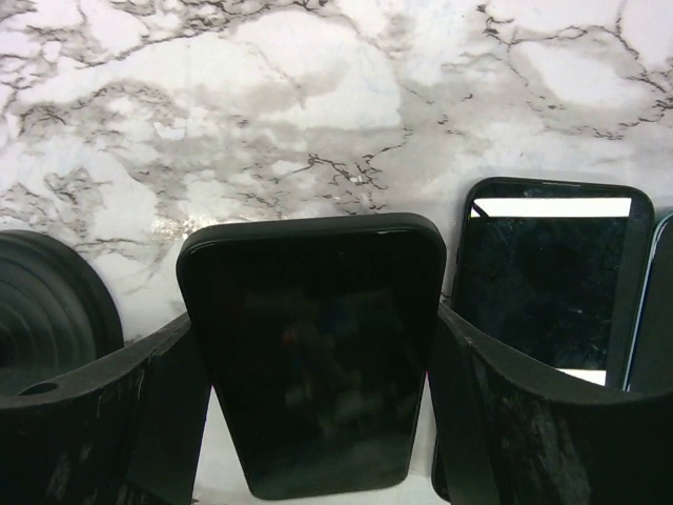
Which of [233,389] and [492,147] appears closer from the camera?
[233,389]

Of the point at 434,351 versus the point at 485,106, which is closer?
the point at 434,351

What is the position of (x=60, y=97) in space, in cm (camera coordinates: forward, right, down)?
(19.7, -13.5, -7.6)

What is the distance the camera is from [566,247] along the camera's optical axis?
167 millimetres

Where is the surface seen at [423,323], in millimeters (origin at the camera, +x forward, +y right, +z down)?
(127, 26, 21)

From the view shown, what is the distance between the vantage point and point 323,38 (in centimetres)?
17.7

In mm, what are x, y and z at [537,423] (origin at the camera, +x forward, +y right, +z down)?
(61, 30, 25)

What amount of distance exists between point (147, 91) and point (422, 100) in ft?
0.414

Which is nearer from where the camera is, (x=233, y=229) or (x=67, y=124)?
(x=233, y=229)

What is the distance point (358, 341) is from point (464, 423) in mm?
41

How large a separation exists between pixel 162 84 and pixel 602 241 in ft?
0.665

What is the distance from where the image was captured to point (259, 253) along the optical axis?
111 mm

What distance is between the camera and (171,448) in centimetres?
10.3

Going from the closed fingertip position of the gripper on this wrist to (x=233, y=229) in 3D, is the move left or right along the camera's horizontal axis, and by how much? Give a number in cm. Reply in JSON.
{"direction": "left", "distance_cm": 2.2}

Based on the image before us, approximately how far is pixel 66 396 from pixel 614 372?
0.191m

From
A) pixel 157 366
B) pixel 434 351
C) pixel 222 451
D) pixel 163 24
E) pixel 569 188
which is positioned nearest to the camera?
pixel 157 366

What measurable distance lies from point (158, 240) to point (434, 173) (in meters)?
0.133

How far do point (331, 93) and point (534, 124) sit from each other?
0.283 feet

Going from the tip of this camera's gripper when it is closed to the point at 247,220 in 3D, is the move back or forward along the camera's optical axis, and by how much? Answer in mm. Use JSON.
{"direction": "forward", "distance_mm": 41}

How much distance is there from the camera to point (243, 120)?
0.186m

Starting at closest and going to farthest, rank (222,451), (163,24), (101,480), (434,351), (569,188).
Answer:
(101,480)
(434,351)
(569,188)
(163,24)
(222,451)

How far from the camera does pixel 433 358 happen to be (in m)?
0.128

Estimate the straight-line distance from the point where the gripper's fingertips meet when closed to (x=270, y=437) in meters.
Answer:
0.052

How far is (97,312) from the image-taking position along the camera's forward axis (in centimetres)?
19.6

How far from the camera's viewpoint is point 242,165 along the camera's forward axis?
0.619 feet

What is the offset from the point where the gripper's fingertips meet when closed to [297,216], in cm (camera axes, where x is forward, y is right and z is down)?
(3.8, -1.3, -3.7)

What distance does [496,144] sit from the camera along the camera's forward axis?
173mm
